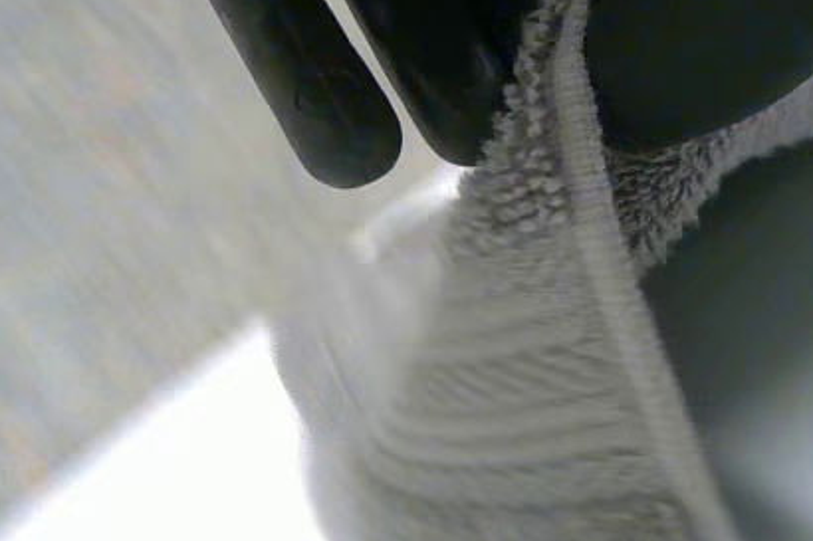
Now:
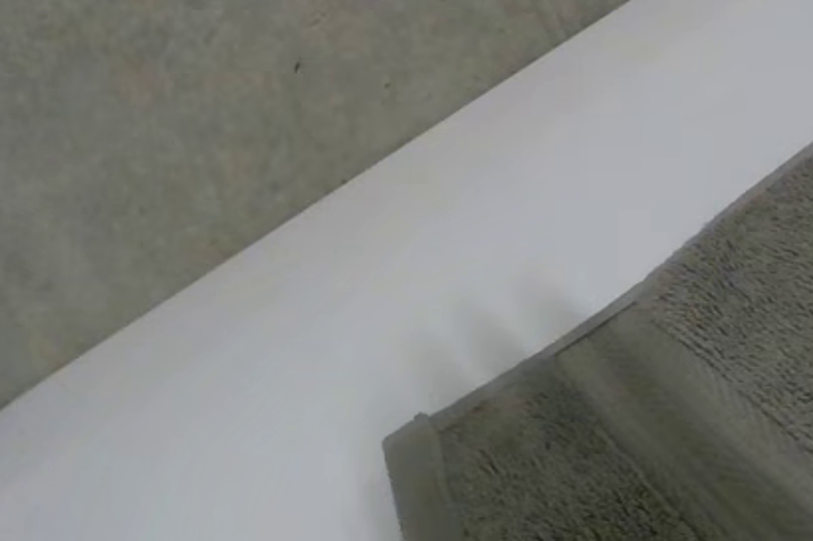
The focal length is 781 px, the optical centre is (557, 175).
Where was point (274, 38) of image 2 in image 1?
[265, 112]
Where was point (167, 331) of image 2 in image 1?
[165, 436]
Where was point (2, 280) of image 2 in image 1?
out of view
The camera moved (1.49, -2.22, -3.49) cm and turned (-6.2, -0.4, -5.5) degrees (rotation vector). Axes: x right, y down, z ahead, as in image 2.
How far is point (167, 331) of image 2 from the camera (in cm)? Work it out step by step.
In image 1: (165, 436)
Lens distortion: small
Without the rotation = (165, 436) rotated by (6.2, 0.4, 5.5) degrees = (164, 308)
Disparity in y = 308 − 331 = -23 px
Pixels from centre = 308 − 175 = 133 px
Depth = (focal length × move down − pixels from centre × move ahead) / disparity = (781 × (-2.22) − 133 × (-3.49)) / (-23) = (-1733.82 − (-464.17)) / (-23) = -1269.65 / (-23) = 55.2 cm
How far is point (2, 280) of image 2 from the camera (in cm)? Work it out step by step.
In image 1: out of view, so can't triangulate
Depth by eye ≈ 56.0 cm
